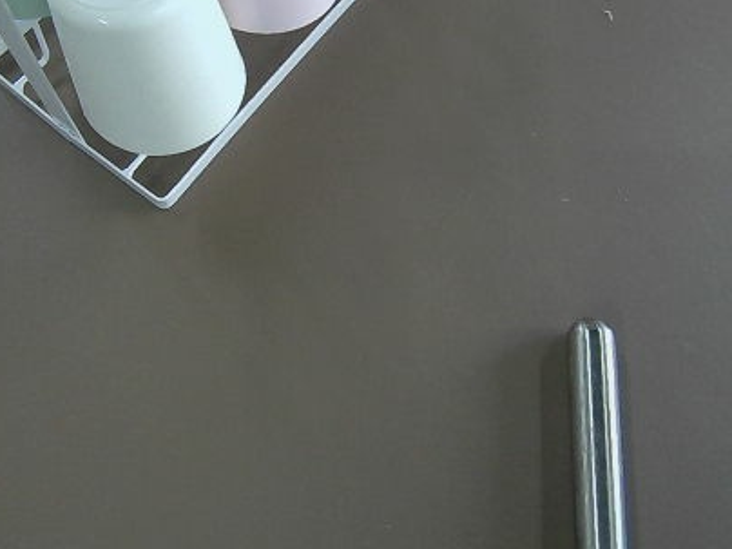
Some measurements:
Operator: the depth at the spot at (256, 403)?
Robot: Around 431 mm
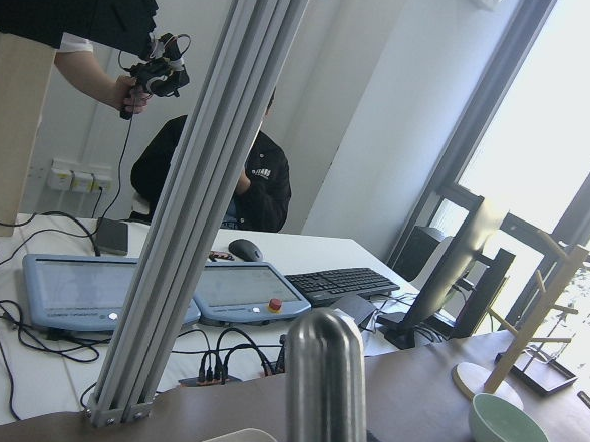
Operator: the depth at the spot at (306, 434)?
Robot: Around 119 mm
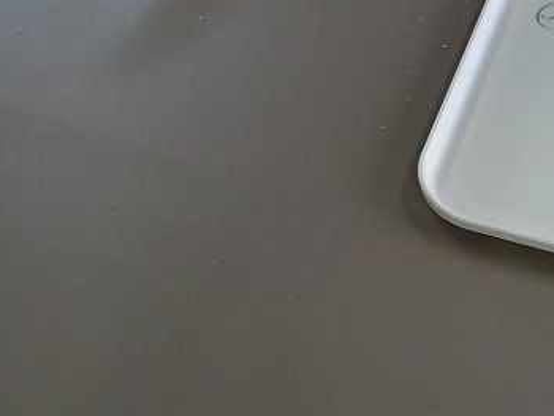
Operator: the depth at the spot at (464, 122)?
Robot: Around 404 mm
